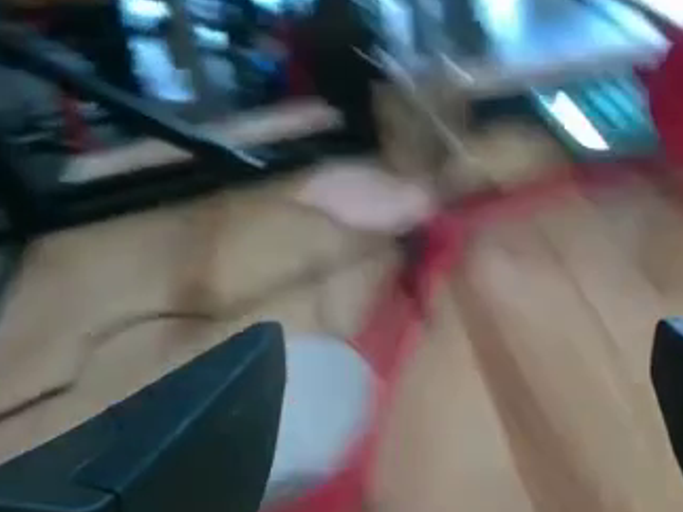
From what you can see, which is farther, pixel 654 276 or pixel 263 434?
pixel 654 276

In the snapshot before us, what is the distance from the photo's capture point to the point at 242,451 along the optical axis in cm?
9.0

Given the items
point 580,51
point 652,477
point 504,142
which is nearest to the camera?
point 652,477

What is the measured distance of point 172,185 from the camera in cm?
75.5

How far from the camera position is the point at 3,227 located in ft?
2.47

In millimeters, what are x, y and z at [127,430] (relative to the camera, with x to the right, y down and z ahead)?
(-21, 18, 73)

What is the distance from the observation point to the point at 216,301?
582 millimetres

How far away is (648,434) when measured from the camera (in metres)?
0.38

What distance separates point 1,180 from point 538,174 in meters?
0.53

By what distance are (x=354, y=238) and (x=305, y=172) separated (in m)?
0.15

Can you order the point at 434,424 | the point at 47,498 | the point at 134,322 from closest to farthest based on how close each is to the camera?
the point at 47,498, the point at 434,424, the point at 134,322

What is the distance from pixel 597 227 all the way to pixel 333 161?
0.31 m

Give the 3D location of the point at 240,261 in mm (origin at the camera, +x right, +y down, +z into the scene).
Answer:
(-88, 4, 624)

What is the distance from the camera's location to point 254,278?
0.60 meters

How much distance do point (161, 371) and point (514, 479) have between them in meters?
0.27

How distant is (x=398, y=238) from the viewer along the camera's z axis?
600mm

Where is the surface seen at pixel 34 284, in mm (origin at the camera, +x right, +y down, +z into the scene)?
(-277, 26, 664)

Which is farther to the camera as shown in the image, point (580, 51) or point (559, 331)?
point (580, 51)

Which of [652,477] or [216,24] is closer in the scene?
[652,477]

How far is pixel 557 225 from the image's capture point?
56.6 cm

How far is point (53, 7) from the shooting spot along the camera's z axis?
2.12m

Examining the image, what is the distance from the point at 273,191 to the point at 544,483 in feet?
1.43

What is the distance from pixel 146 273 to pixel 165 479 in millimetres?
591
